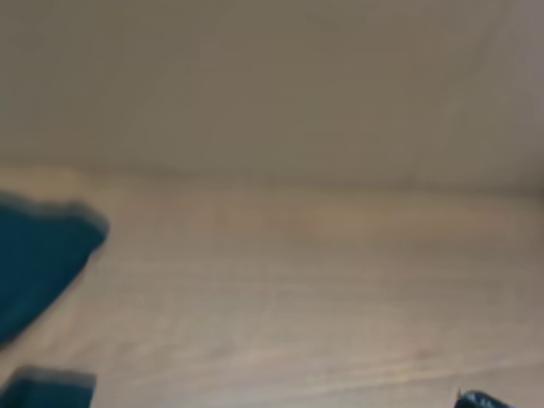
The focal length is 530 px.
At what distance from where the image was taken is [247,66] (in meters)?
0.552

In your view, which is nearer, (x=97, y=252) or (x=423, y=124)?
(x=97, y=252)

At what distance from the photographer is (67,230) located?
493mm

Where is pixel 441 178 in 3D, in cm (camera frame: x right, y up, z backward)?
(21.2, 3.1, -71.0)

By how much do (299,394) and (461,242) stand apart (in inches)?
12.21

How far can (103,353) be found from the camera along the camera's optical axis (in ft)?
1.367

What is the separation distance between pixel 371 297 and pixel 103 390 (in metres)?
0.274

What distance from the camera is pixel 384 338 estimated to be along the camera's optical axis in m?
0.498

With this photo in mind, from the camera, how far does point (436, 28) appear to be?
1.840 ft

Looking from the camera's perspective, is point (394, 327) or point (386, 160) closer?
point (394, 327)

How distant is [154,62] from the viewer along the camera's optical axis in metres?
0.533

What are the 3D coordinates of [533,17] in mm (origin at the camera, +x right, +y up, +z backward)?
(256, 185, -571)

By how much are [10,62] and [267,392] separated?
399mm

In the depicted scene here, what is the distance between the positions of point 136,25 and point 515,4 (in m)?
0.369

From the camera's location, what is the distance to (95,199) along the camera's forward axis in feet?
1.877

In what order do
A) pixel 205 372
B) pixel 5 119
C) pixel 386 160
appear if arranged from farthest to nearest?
pixel 386 160, pixel 5 119, pixel 205 372

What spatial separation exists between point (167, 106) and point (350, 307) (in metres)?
0.282

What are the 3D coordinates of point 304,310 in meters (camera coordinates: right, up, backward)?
(0.029, -0.101, -0.503)

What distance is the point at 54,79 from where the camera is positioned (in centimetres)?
52.6

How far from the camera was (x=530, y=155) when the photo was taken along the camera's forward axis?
0.705 meters

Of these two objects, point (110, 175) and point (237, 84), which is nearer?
point (237, 84)

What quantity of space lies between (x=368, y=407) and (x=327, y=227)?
0.227m

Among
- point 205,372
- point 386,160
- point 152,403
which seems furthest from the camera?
point 386,160
